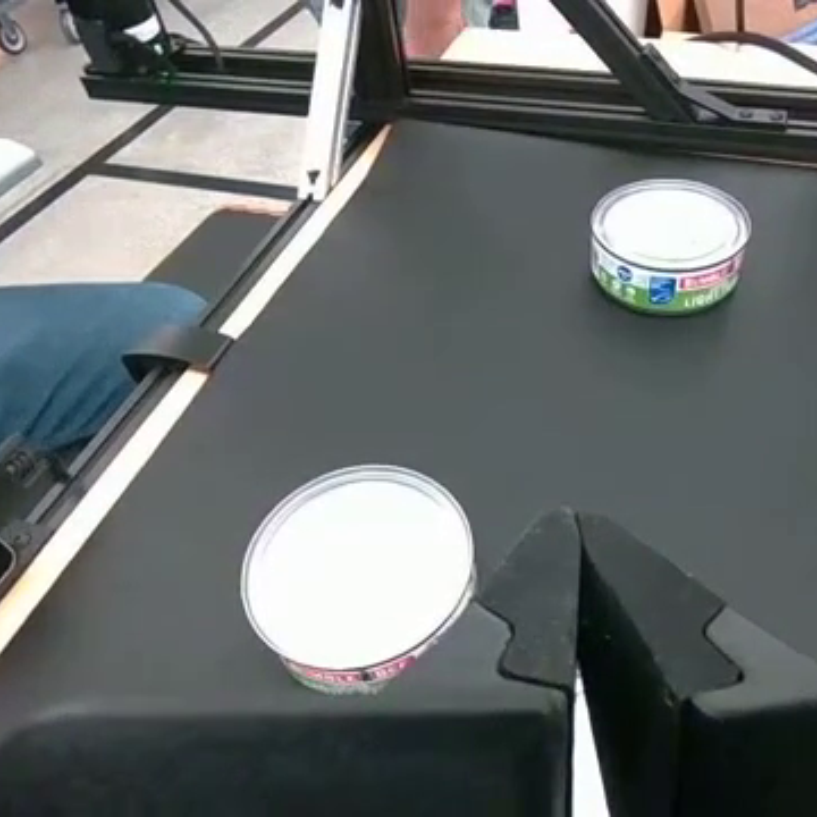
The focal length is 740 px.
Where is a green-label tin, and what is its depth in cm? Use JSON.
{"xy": [670, 246], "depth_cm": 38.9}
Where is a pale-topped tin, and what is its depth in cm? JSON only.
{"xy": [361, 575], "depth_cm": 26.9}
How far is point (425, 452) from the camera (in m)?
0.347
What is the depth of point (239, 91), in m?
0.599
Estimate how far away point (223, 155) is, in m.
2.238
